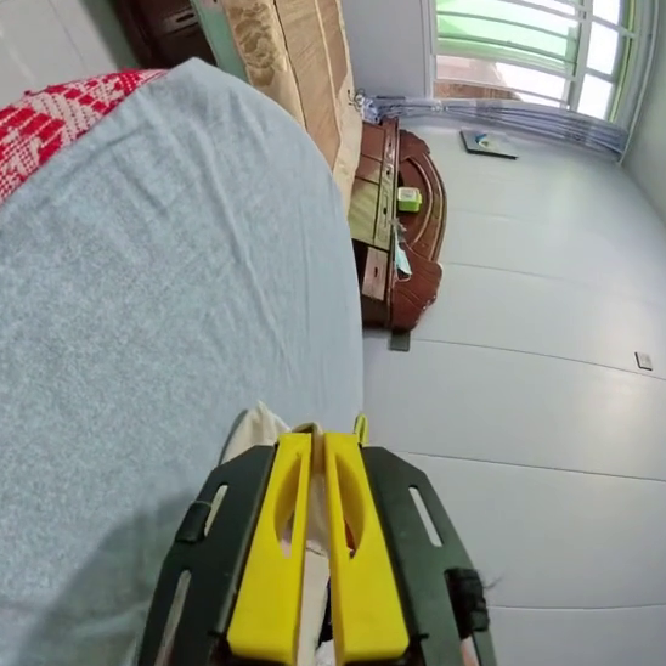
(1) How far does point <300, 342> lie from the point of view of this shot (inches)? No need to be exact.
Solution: roughly 18 in
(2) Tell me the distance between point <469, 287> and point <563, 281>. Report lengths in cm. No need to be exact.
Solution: roughly 66 cm
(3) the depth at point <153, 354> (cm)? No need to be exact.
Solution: roughly 18 cm
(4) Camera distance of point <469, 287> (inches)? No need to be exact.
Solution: roughly 77 in
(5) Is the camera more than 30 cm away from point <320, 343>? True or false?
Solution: true
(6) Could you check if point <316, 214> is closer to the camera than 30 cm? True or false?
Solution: false
